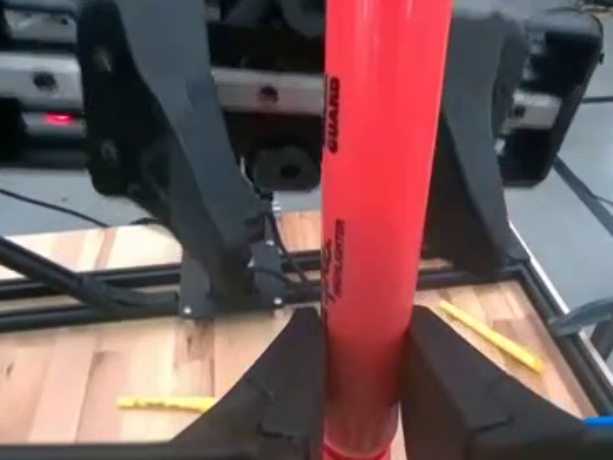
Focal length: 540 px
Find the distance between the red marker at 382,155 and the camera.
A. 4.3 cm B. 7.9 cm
B
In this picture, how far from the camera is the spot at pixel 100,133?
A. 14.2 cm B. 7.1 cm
A
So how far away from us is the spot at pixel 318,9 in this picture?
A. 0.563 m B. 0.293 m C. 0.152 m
C
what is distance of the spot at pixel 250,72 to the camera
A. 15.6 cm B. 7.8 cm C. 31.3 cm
A
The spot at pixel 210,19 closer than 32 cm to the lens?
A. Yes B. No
A
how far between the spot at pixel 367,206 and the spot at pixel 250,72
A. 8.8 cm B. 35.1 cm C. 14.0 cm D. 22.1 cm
A
